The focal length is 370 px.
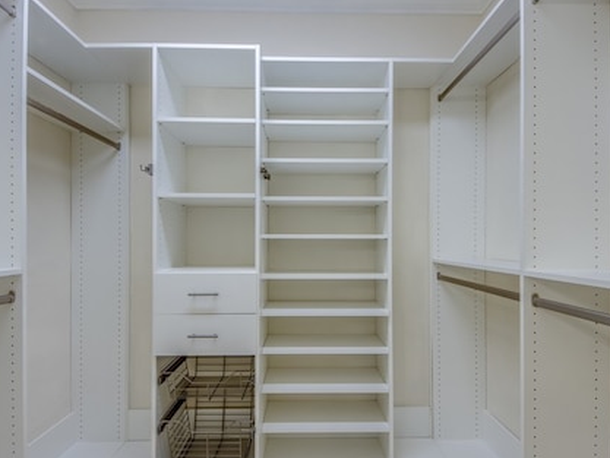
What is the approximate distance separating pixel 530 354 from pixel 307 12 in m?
2.03

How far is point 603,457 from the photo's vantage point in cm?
121

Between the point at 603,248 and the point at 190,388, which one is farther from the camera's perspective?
the point at 190,388

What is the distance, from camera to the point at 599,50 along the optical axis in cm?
124

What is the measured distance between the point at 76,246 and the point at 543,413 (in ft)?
7.58

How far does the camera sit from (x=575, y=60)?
1.25 meters

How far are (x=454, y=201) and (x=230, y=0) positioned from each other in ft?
5.56

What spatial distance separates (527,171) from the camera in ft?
4.06

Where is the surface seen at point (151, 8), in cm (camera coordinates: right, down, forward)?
(-87, -125, 212)

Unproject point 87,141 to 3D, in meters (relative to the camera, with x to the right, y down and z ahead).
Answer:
(-1.21, -0.48, 2.08)

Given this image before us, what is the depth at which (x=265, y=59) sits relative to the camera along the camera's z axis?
1789mm

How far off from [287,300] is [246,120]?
1032 mm

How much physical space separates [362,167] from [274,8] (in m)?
1.06

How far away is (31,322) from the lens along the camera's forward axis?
177 centimetres

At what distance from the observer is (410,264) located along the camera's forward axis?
6.94 feet

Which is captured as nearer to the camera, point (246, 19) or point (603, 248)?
point (603, 248)

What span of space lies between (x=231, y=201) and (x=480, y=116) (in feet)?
4.84

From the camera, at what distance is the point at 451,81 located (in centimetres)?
201

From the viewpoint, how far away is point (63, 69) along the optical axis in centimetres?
194

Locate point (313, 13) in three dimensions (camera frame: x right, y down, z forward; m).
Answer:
(0.05, -1.23, 2.13)
